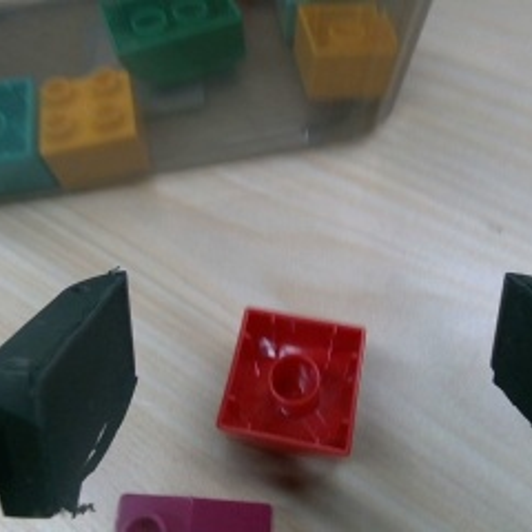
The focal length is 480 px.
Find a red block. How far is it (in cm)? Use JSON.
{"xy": [291, 393], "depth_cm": 12.5}
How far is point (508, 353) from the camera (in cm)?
9.2
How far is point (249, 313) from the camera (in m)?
0.126
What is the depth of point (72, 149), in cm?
15.6
